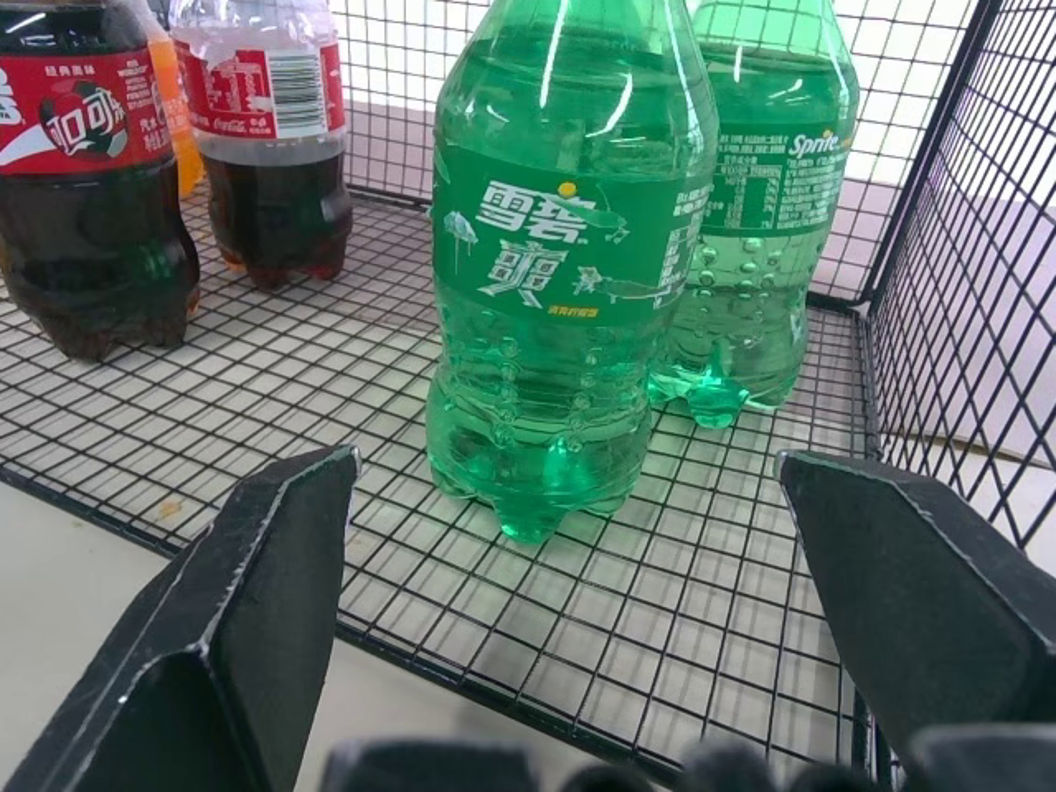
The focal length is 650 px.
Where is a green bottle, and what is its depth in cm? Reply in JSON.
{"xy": [578, 124], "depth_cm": 12.6}
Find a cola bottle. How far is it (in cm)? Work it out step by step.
Location: (258, 61)
Opposite edges: (200, 148), (343, 124)
Apparent size = √((343 − 200)² + (148 − 124)²) = 145 px
True size ≈ 5.9 cm
Distance from the camera = focal length × true size / apparent size = 650 × 5.9 / 145 = 26.4 cm
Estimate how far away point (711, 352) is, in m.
0.224
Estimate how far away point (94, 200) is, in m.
0.211
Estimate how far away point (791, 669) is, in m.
0.164
